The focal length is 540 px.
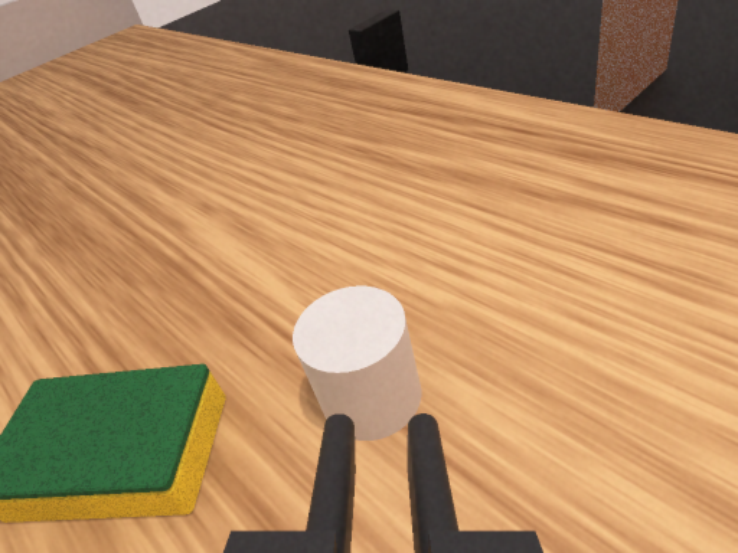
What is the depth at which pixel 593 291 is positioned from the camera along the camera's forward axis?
32.6 cm

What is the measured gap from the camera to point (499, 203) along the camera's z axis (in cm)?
40.8

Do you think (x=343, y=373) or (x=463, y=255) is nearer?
(x=343, y=373)

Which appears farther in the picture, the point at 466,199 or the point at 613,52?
the point at 613,52

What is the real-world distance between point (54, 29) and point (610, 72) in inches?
67.67

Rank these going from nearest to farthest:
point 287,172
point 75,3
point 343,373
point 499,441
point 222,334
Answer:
point 343,373 → point 499,441 → point 222,334 → point 287,172 → point 75,3

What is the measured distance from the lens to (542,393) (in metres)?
0.281

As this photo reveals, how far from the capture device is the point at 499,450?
263mm

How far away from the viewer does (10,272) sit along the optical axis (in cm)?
47.5

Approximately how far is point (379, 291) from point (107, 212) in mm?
363

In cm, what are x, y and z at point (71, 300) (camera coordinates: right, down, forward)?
(-23.6, 1.9, 42.7)

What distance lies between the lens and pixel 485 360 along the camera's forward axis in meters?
0.304

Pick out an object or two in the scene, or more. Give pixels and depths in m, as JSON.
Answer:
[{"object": "sponge", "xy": [110, 445], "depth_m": 0.272}, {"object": "cylinder", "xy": [359, 359], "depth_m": 0.247}]

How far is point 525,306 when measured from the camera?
328 mm

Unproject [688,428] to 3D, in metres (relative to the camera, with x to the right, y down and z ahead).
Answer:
(0.150, 0.071, 0.252)

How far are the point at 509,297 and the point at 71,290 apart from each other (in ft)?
1.130

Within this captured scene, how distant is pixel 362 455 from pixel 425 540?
183 millimetres

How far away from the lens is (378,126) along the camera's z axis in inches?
21.36
